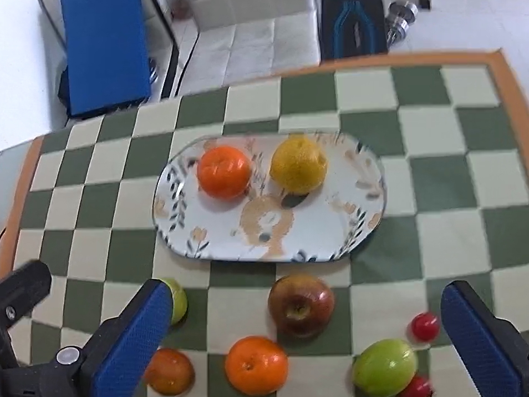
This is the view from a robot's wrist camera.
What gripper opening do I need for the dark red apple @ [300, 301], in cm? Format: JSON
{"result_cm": 6.2}

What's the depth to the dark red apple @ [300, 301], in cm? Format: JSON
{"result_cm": 30.1}

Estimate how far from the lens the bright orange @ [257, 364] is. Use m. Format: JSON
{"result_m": 0.289}

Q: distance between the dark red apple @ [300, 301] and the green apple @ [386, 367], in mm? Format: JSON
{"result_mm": 101}

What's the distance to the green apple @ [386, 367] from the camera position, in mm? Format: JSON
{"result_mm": 273}

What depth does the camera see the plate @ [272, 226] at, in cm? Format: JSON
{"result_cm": 38.8}

